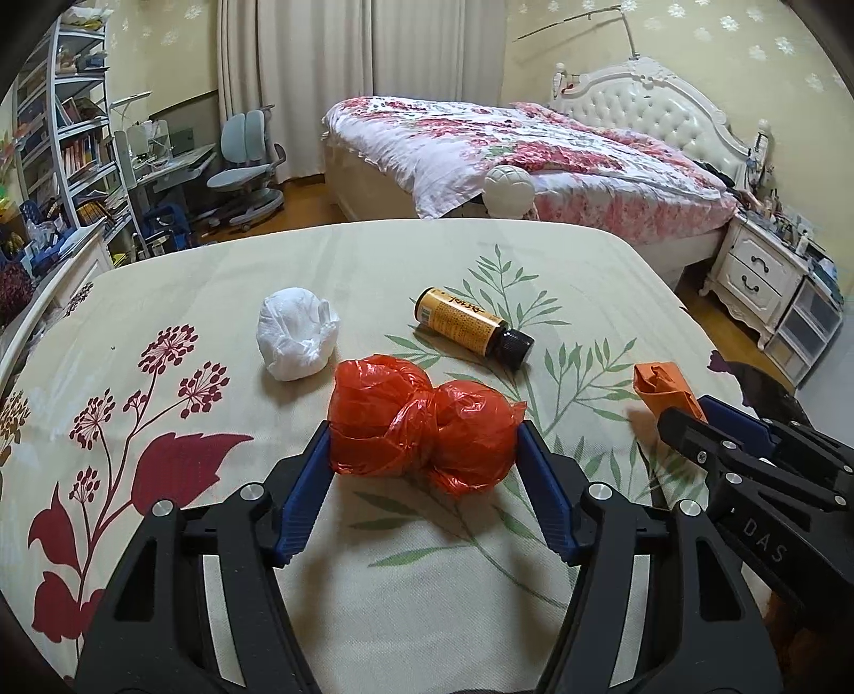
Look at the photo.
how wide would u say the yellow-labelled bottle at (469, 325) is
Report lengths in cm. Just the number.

2.4

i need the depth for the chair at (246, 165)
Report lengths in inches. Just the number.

72.3

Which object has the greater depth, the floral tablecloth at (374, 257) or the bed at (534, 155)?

bed

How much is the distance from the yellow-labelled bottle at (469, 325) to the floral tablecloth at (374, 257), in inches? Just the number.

5.1

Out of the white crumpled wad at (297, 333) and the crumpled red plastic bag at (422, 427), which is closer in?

crumpled red plastic bag

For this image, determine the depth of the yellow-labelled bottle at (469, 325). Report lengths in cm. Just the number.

17.8

